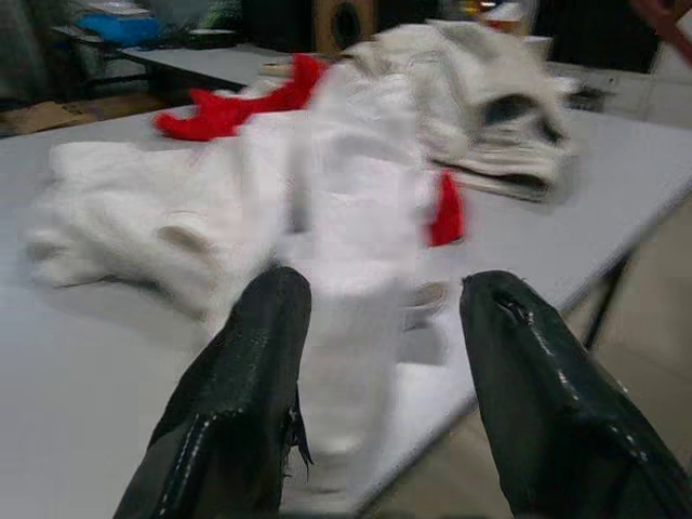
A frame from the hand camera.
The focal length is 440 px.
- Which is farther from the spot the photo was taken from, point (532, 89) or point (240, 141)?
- Point (532, 89).
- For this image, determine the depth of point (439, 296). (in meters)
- 0.262 m.
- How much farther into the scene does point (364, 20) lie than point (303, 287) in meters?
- 0.876 m.
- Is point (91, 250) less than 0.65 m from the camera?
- Yes.
